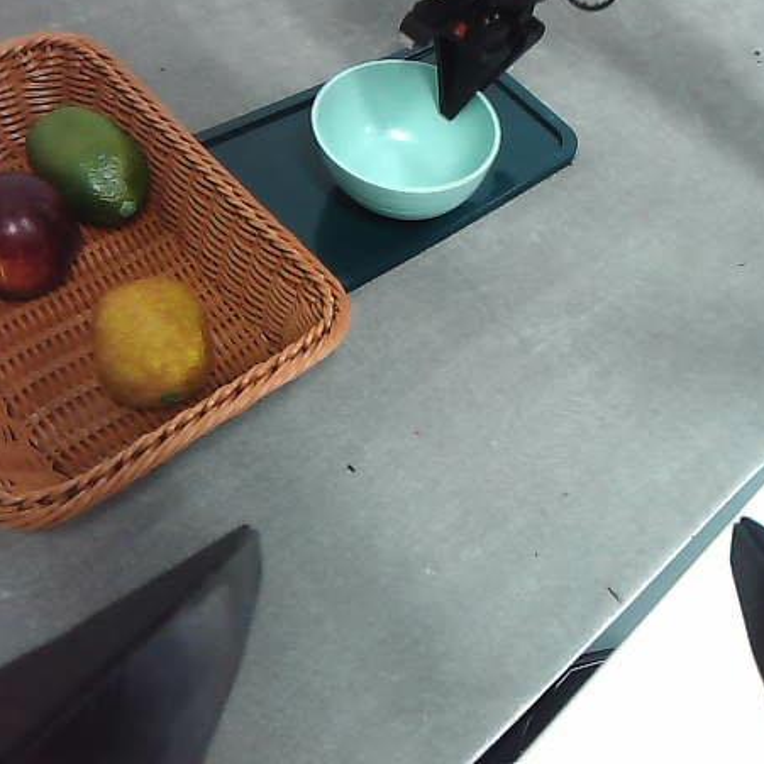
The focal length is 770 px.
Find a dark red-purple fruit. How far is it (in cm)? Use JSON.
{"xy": [14, 234], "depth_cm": 39.9}
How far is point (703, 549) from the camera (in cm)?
44.1
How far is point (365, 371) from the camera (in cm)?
46.2
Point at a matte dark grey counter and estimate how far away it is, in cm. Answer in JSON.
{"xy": [624, 341], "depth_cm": 50.8}
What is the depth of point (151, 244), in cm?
47.2
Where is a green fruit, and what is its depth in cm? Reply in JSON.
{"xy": [88, 163], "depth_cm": 43.3}
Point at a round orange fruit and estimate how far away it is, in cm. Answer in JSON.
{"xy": [149, 341], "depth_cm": 38.6}
